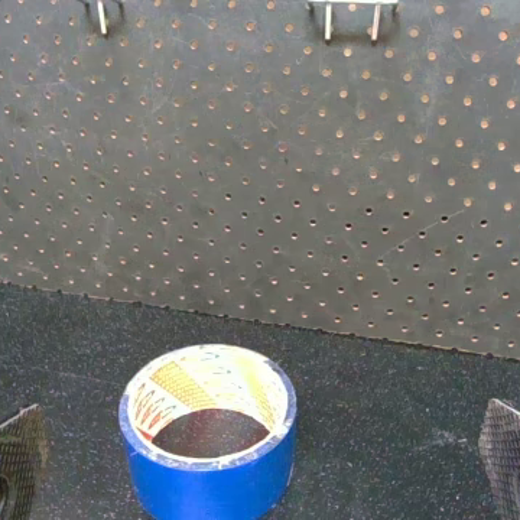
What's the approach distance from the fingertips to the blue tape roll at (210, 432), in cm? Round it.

13 cm

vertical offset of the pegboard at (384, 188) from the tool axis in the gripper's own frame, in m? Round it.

down by 0.03 m

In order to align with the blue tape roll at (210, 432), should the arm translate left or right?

left

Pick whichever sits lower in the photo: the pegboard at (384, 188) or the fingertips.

the fingertips

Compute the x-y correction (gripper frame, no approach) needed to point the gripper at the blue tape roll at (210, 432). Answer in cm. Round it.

left by 4 cm / down by 16 cm

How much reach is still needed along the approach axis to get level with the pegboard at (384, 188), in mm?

238 mm

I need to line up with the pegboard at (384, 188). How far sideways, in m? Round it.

right by 0.08 m

